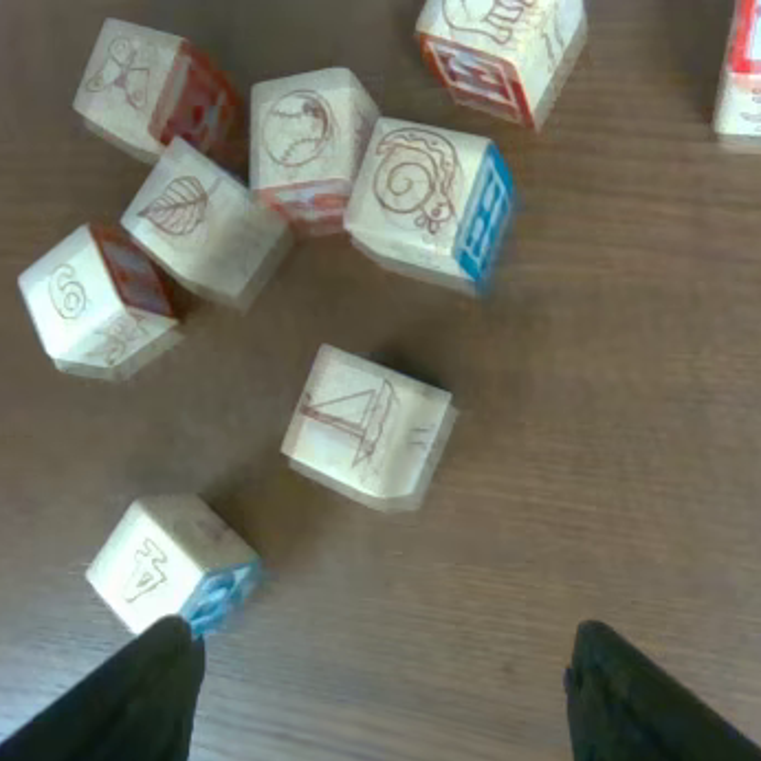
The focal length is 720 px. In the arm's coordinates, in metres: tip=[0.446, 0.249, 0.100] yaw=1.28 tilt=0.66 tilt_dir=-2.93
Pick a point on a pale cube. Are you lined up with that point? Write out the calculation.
Pale cube: at (177, 568)
Going straight down, the gripper lands at: (514, 573)
Gap right in the picture ≈ -0.085 m
Gap up in the picture ≈ -0.001 m
Picture right, in the arm's axes = (cos(yaw), sin(yaw)) = (cos(1.28), sin(1.28)) = (0.287, 0.958)
Picture up, in the arm's axes = (-sin(yaw), cos(yaw)) = (-0.958, 0.287)
Move = gap right × picture right + gap up × picture up = -0.085 × (0.287, 0.958) + (-0.001) × (-0.958, 0.287) = (-0.023, -0.082) m
Target = tip + move = (0.446, 0.249) + (-0.023, -0.082) = (0.423, 0.167) m
Distance to move = √((-0.023)² + (-0.082)²) = 0.085 m
Lined up (within 0.02 m)? 0.085 ≥ 0.02, so no
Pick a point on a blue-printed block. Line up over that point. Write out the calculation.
Blue-printed block: at (489, 207)
Going straight down, the gripper lands at: (514, 573)
Gap right in the picture ≈ -0.002 m
Gap up in the picture ≈ 0.095 m
Picture right, in the arm's axes = (cos(yaw), sin(yaw)) = (cos(1.28), sin(1.28)) = (0.287, 0.958)
Picture up, in the arm's axes = (-sin(yaw), cos(yaw)) = (-0.958, 0.287)
Move = gap right × picture right + gap up × picture up = -0.002 × (0.287, 0.958) + 0.095 × (-0.958, 0.287) = (-0.092, 0.025) m
Target = tip + move = (0.446, 0.249) + (-0.092, 0.025) = (0.354, 0.274) m
Distance to move = √((-0.092)² + 0.025²) = 0.095 m
Lined up to begin with (within 0.02 m)? 0.095 ≥ 0.02, so no
